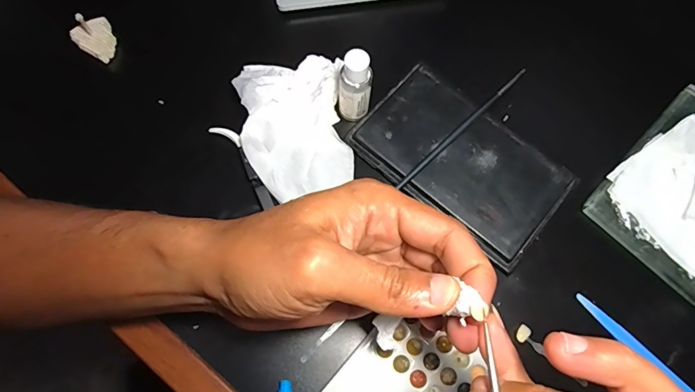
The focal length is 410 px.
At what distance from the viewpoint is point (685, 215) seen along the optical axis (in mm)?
289

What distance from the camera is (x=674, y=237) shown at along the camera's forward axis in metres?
0.290

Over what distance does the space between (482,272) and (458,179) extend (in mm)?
134

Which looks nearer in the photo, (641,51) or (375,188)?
(375,188)

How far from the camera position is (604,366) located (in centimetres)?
13.0

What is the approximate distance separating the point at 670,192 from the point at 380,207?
243 mm

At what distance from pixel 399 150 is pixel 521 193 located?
92 mm

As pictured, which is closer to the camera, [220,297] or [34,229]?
[220,297]

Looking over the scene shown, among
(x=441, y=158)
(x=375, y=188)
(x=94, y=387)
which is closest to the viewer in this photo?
(x=375, y=188)

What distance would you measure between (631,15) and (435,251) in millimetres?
370

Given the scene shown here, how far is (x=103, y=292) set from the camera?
0.210 meters

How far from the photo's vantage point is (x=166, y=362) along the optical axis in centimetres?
26.2

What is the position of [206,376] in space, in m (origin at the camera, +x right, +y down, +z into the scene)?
(-0.089, 0.115, 0.259)

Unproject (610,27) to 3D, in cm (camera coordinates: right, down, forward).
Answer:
(25.9, -16.5, 41.3)

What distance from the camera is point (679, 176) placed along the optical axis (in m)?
0.299

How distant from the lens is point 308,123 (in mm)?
307

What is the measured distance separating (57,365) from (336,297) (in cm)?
111.8

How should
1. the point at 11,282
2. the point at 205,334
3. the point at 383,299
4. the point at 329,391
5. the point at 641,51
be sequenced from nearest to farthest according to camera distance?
the point at 383,299, the point at 11,282, the point at 329,391, the point at 205,334, the point at 641,51

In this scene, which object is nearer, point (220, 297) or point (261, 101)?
point (220, 297)

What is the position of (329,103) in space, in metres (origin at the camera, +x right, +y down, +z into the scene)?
(-0.013, -0.069, 0.315)

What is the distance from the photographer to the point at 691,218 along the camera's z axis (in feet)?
0.936

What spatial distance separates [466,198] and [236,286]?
0.183 m

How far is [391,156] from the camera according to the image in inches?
11.98
